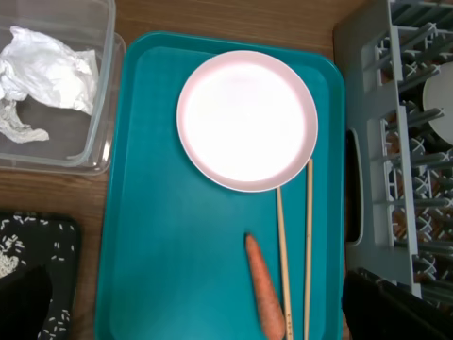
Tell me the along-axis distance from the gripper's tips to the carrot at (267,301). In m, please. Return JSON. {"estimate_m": 0.187}
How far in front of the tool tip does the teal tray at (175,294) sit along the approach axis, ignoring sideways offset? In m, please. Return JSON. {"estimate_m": 0.198}
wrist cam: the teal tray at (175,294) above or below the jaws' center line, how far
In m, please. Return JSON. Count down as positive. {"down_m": 0.227}
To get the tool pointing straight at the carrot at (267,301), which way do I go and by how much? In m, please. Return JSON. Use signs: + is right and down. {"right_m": 0.082, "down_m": 0.227}
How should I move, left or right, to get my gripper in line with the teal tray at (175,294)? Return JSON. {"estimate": "left"}
